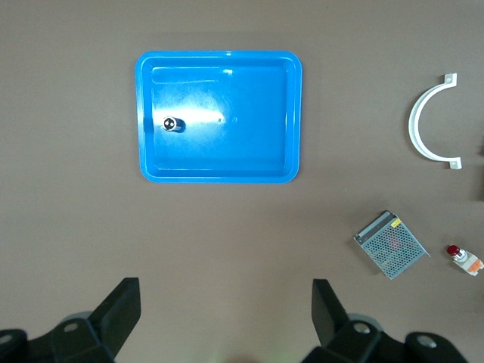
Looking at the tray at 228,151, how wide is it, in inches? 13.1 in
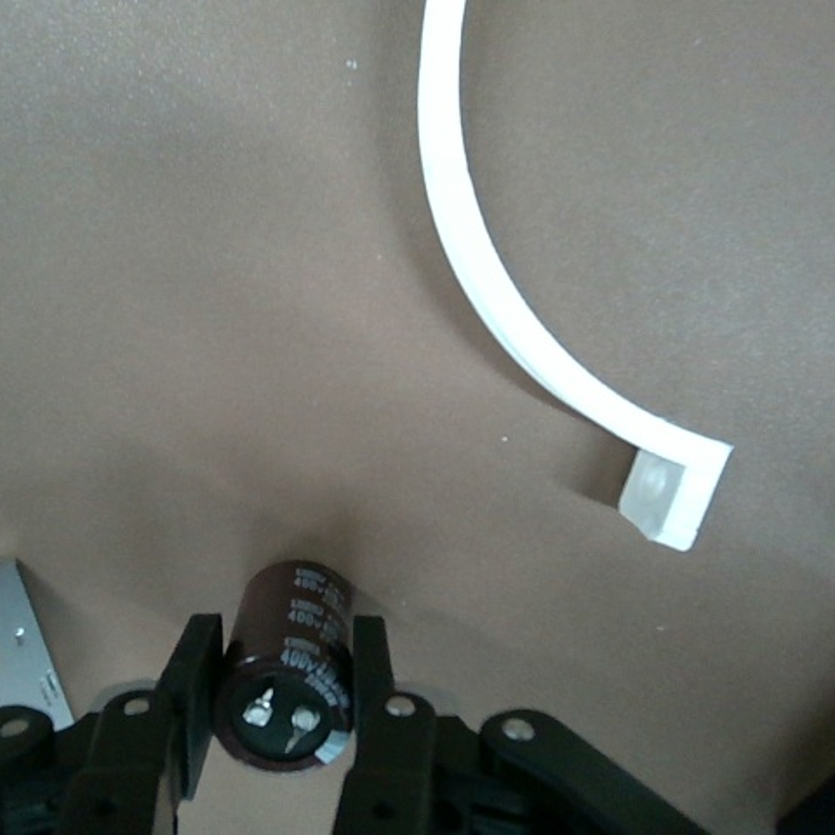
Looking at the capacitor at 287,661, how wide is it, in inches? 1.0 in
